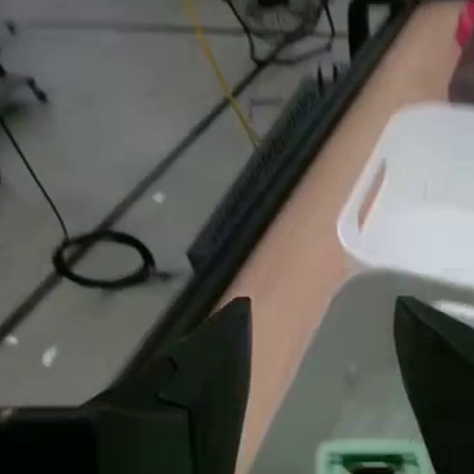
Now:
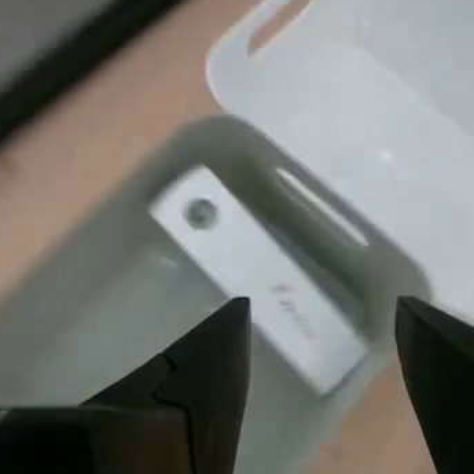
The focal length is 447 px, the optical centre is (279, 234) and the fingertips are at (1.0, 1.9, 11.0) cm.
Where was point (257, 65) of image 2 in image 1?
[370, 237]
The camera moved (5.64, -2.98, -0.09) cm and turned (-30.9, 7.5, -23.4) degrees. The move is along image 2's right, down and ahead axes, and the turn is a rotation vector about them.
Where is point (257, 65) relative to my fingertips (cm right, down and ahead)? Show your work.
In image 1: (370, 237)
Lens distortion: small
Without the rotation = (370, 237) rotated by (30.9, -7.5, 23.4) degrees = (362, 12)
Disparity in x = 362 - 257 = 105 px
Pixels from centre = 362 - 279 = 83 px
Depth = (focal length * move right - pixels from centre * move ahead) / disparity = (447 * 5.64 - 83 * (-0.09)) / 105 = (2521.08 - (-7.47)) / 105 = 2528.55 / 105 = 24.1 cm
Right of the camera = (x - centre x) * depth / focal length = (257 - 279) * 24.1 / 447 = -1.2 cm
Down from the camera = (y - centre y) * depth / focal length = (65 - 234) * 24.1 / 447 = -9.1 cm
From the fingertips = (right, down, depth) - fingertips = (-1.2, -9.1, 24.1) - (1.0, 1.9, 11.0) = (-2.2, -11.0, 13.1) cm
Is that point where the fingertips would close? no
